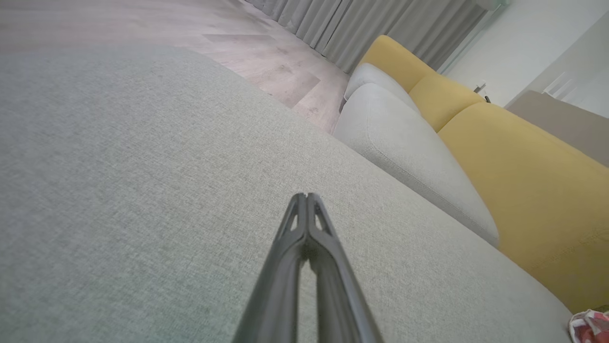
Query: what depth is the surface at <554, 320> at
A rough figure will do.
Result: 0.4 m.
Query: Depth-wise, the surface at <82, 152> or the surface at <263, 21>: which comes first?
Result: The surface at <82, 152>.
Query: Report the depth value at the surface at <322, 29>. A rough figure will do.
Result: 3.1 m.
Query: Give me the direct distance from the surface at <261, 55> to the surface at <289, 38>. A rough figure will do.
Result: 1.3 m.
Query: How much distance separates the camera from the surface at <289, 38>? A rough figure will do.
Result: 2.8 m.
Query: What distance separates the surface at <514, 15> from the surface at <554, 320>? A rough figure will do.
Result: 3.0 m.
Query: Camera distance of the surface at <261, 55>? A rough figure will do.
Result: 1.7 m.
